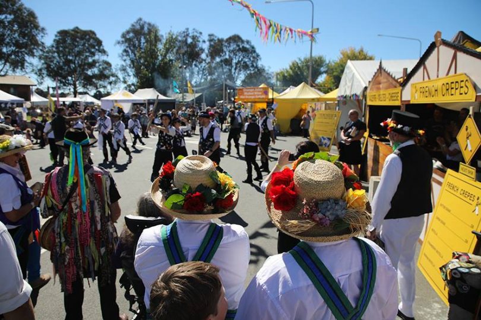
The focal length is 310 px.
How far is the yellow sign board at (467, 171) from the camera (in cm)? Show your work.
Opposite edges: (459, 166), (476, 175)
True span: about 20.8 cm
Span in the image = sqrt((476 - 459)^2 + (175 - 166)^2) = 19 px
Distance = focal length * true span / span in the image = 310 * 20.8 / 19 = 339.4 cm
